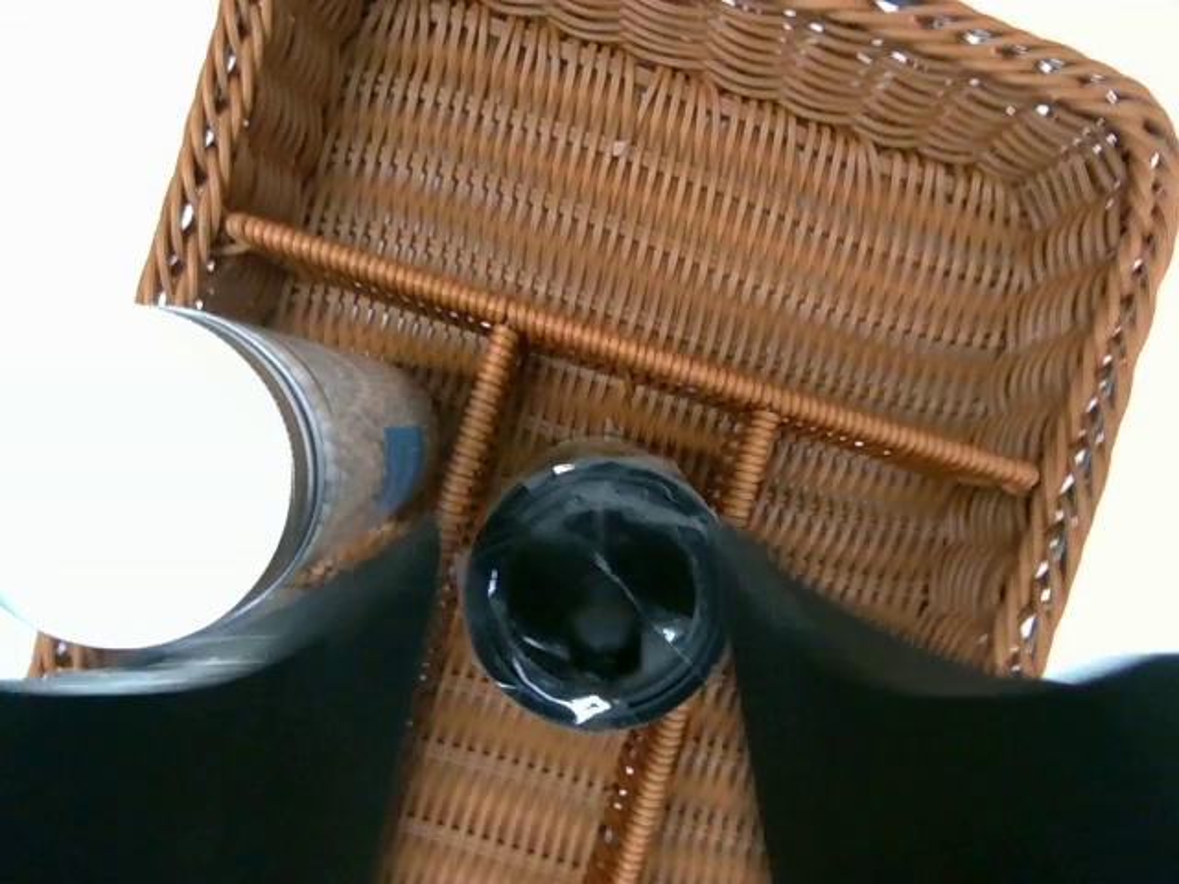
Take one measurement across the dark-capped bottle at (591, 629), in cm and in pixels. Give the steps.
True span: about 5.9 cm
Edges: (580, 455), (599, 731)
Apparent span = sqrt((599 - 580)^2 + (731 - 455)^2) = 277 px
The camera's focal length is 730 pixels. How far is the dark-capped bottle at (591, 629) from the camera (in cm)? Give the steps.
Distance = focal length * true span / apparent span = 730 * 5.9 / 277 = 15.5 cm
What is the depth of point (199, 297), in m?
0.21
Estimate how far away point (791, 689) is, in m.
0.08
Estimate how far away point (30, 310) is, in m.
0.27
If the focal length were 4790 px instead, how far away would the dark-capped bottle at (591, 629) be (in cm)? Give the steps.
Distance = focal length * true span / apparent span = 4790 * 5.9 / 277 = 102.0 cm
